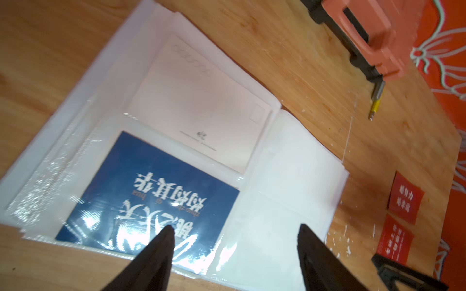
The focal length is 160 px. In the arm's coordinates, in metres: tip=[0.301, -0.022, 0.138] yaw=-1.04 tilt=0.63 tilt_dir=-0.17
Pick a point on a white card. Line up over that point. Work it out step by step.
White card: at (188, 100)
Spot straight below the gripper: (195, 187)
Error right in the picture: about -0.007 m
Error up in the picture: about 0.096 m
Picture right, in the arm's axes = (cos(yaw), sin(yaw)) = (cos(-1.04), sin(-1.04)) = (0.506, -0.862)
Picture up, in the arm's axes = (-sin(yaw), cos(yaw)) = (0.862, 0.506)
Move = error right * picture right + error up * picture up = -0.007 * (0.506, -0.862) + 0.096 * (0.862, 0.506) = (0.079, 0.055) m
New position = tip + move = (0.301, -0.022) + (0.079, 0.055) = (0.380, 0.033) m
Distance to move = sqrt(0.079^2 + 0.055^2) = 0.096 m
Lined up already (within 0.02 m)? 0.096 >= 0.02, so no
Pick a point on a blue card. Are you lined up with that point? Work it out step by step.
Blue card: at (146, 191)
Spot straight below the gripper: (195, 187)
Error right in the picture: about -0.051 m
Error up in the picture: about 0.001 m
Picture right, in the arm's axes = (cos(yaw), sin(yaw)) = (cos(-1.04), sin(-1.04)) = (0.506, -0.862)
Picture up, in the arm's axes = (-sin(yaw), cos(yaw)) = (0.862, 0.506)
Move = error right * picture right + error up * picture up = -0.051 * (0.506, -0.862) + 0.001 * (0.862, 0.506) = (-0.025, 0.044) m
New position = tip + move = (0.301, -0.022) + (-0.025, 0.044) = (0.276, 0.022) m
Distance to move = sqrt((-0.025)^2 + 0.044^2) = 0.051 m
Lined up (within 0.02 m)? 0.051 >= 0.02, so no
